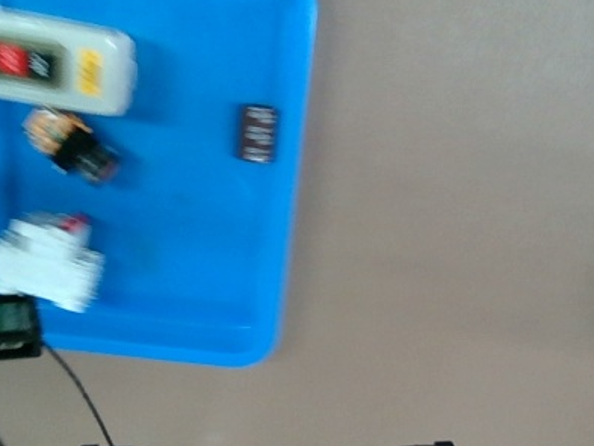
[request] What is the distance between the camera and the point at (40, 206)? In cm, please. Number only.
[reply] 49.9
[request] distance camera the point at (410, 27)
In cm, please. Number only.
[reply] 45.6
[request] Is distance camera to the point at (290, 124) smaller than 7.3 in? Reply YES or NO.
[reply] NO.
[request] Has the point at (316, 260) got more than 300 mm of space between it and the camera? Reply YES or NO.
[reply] YES.
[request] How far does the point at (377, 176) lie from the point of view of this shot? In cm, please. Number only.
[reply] 49.1
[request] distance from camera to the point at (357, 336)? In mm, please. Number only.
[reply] 537
